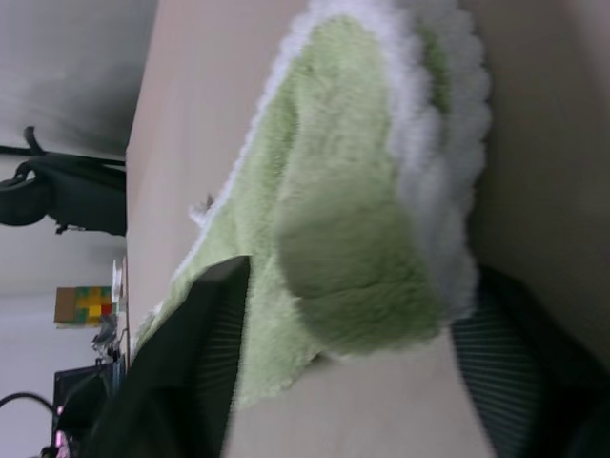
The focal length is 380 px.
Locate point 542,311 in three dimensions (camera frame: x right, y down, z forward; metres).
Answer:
(0.046, 0.016, 0.070)

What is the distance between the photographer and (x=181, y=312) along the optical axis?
7.4 cm

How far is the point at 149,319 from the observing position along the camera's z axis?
35.1cm

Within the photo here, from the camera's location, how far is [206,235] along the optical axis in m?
0.24

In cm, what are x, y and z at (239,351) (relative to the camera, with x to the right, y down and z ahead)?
(-1.3, 2.7, 8.2)

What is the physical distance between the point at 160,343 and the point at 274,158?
93 mm

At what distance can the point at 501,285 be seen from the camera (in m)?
0.07

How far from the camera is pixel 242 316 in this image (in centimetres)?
8.3

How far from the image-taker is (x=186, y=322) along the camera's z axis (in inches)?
2.76

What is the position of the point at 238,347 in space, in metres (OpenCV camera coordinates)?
(-0.013, 0.026, 0.082)

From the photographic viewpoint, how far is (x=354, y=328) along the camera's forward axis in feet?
0.26

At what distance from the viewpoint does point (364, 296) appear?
8.2 centimetres

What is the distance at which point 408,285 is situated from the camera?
0.252 ft
